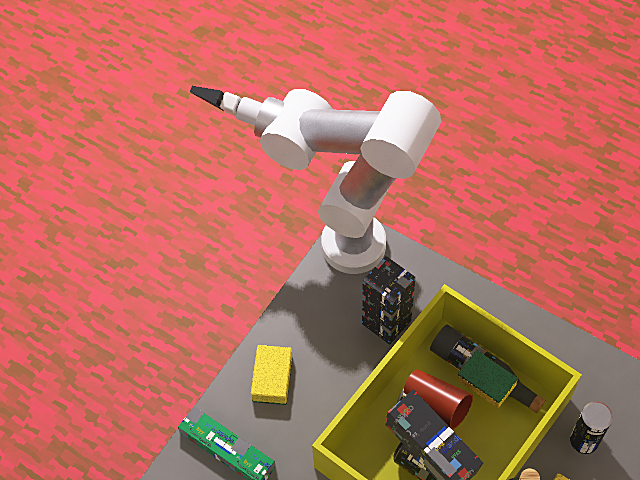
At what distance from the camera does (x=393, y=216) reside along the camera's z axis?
301.5 cm

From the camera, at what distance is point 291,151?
1986 millimetres

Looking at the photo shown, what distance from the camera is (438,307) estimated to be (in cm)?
210.8

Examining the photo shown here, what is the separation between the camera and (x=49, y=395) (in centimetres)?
278.2

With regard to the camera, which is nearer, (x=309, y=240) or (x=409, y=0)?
(x=309, y=240)

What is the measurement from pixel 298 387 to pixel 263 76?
137.9cm

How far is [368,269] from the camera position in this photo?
7.330 feet

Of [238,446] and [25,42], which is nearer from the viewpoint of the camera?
[238,446]

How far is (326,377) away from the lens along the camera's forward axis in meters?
2.13

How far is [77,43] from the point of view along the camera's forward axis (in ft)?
10.98

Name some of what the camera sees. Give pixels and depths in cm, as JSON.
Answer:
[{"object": "sponge", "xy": [487, 379], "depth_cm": 201.8}, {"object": "box", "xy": [387, 299], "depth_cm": 200.8}]

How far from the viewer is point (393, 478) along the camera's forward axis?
2026 mm

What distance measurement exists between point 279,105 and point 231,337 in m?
0.99

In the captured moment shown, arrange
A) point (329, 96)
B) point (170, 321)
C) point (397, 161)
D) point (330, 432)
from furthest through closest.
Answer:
point (329, 96), point (170, 321), point (330, 432), point (397, 161)

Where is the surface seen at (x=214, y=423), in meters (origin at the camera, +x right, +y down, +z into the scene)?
(-0.195, 0.339, 2.053)

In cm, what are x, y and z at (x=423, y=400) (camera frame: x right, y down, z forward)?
(17.8, 27.6, 191.4)

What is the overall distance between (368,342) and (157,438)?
2.602 ft

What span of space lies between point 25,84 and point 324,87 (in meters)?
0.88
